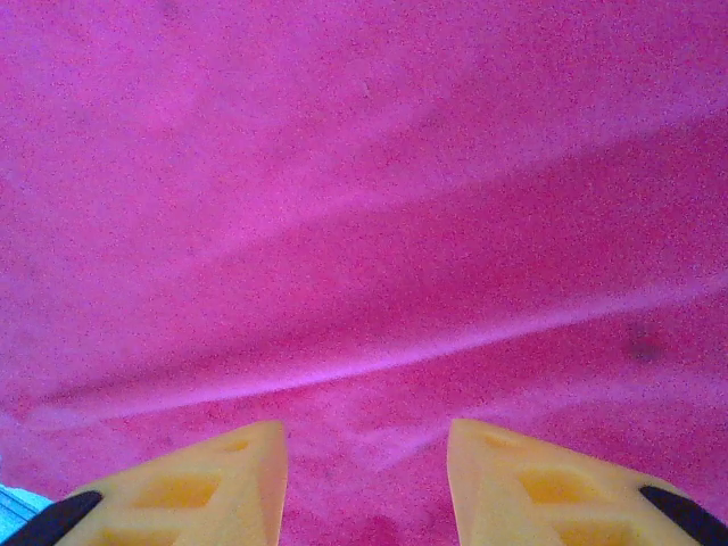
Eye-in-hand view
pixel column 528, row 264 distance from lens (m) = 0.119
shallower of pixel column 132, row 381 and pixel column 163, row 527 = pixel column 163, row 527
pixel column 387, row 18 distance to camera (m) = 0.114
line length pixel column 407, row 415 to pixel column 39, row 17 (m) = 0.209
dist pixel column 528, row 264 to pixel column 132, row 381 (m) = 0.227
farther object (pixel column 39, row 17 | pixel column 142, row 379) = pixel column 142, row 379
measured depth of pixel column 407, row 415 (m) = 0.162
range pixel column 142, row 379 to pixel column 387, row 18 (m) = 0.219
